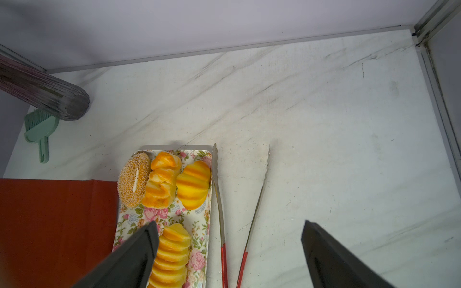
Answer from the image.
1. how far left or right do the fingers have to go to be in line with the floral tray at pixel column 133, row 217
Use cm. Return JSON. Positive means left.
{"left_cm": 22.0}
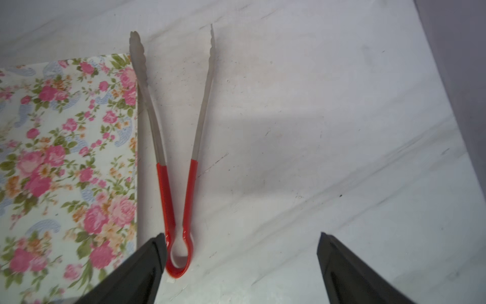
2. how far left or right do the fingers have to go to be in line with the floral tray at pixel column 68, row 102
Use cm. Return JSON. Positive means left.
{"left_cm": 25.0}
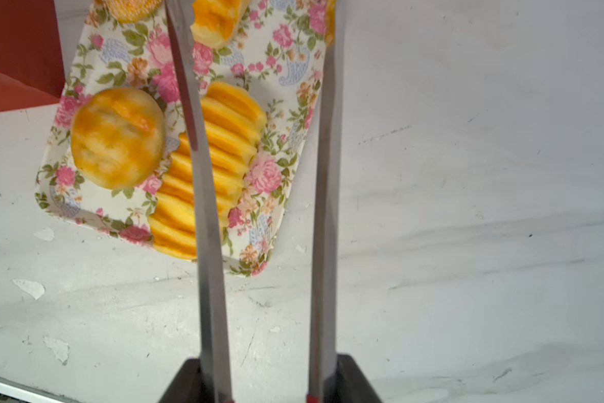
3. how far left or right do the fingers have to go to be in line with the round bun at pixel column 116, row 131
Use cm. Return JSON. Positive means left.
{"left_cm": 11.9}
